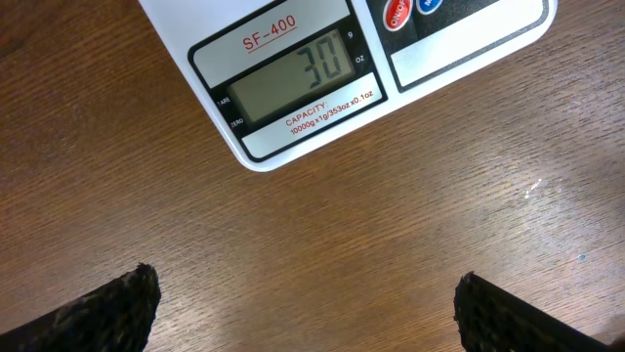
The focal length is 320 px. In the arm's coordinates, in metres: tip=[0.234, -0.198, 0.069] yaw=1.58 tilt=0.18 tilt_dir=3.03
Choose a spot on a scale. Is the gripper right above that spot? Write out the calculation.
Scale: pixel (300, 67)
Going straight down, the gripper lands at: (309, 198)
Error right in the image ≈ -0.004 m
Error up in the image ≈ 0.066 m
Image right, in the arm's axes = (cos(yaw), sin(yaw)) = (cos(1.58), sin(1.58)) = (-0.009, 1.000)
Image up, in the arm's axes = (-sin(yaw), cos(yaw)) = (-1.000, -0.009)
Move = error right · image right + error up · image up = -0.004 · (-0.009, 1.000) + 0.066 · (-1.000, -0.009) = (-0.066, -0.005) m
Target = tip + move = (0.234, -0.198) + (-0.066, -0.005) = (0.168, -0.203) m
Length of the move = √((-0.066)² + (-0.005)²) = 0.066 m
Lined up (within 0.02 m)? 0.066 ≥ 0.02, so no
